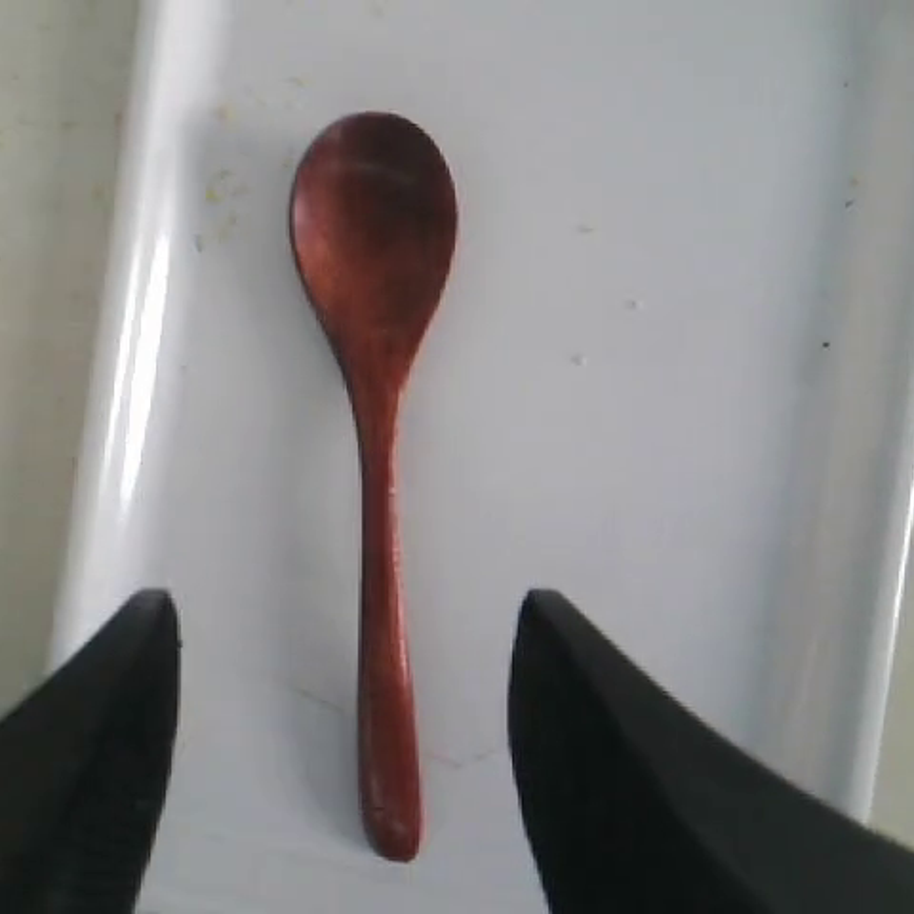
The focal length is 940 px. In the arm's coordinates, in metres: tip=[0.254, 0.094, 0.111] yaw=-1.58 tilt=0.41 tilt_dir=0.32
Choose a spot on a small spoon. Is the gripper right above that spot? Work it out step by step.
Small spoon: pixel (381, 476)
Spot straight below the gripper: (409, 554)
Offset right in the image: about -0.007 m
Offset up in the image: about 0.020 m
Image right, in the arm's axes = (cos(yaw), sin(yaw)) = (cos(-1.58), sin(-1.58)) = (-0.009, -1.000)
Image up, in the arm's axes = (-sin(yaw), cos(yaw)) = (1.000, -0.009)
Move = offset right * image right + offset up * image up = -0.007 * (-0.009, -1.000) + 0.020 * (1.000, -0.009) = (0.020, 0.007) m
Target = tip + move = (0.254, 0.094) + (0.020, 0.007) = (0.274, 0.101) m
Distance to move = sqrt(0.020^2 + 0.007^2) = 0.021 m
Lined up (within 0.02 m)? 0.021 >= 0.02, so no
